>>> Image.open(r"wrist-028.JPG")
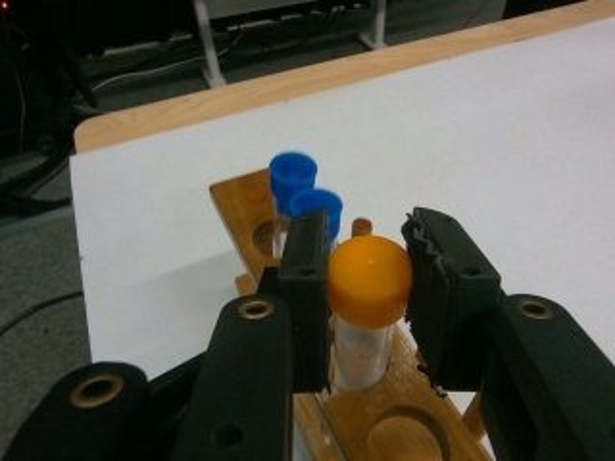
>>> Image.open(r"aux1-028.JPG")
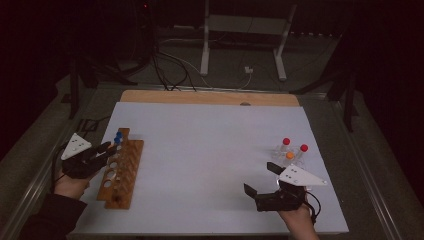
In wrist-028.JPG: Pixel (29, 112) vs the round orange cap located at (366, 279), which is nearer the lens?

The round orange cap located at (366, 279).

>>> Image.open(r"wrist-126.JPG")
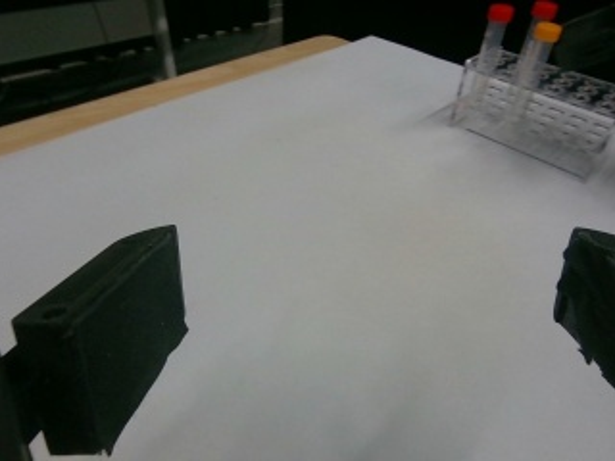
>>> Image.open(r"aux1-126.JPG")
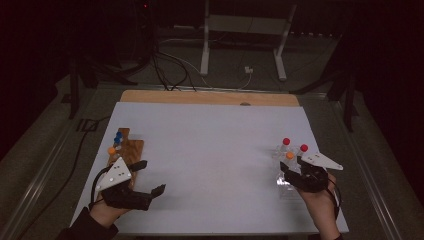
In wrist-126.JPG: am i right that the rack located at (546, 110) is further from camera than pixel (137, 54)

No.

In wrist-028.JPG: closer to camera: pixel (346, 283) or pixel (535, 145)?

Pixel (346, 283).

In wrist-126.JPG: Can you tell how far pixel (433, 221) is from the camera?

13.4 inches.

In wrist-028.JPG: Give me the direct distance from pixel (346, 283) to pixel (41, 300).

45.9 inches.

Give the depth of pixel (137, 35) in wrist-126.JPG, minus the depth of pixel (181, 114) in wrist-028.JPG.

50.6 inches.

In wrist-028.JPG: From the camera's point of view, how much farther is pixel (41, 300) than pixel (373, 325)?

37.4 inches.

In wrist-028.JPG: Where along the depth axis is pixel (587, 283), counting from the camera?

9.8 inches.

